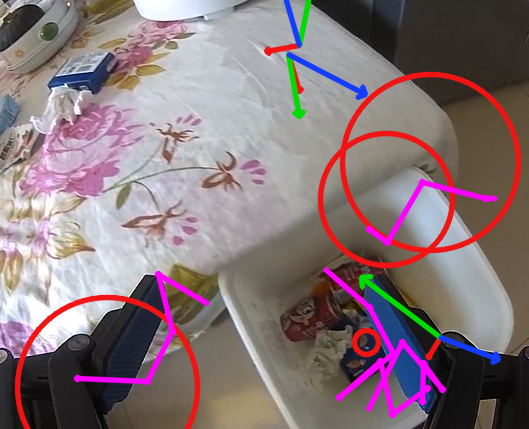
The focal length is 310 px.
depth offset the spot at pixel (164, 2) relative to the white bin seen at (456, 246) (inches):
2
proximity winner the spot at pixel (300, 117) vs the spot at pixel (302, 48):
spot at pixel (300, 117)
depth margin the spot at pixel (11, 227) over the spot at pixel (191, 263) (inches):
2
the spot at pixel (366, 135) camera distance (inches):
10
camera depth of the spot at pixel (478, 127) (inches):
22
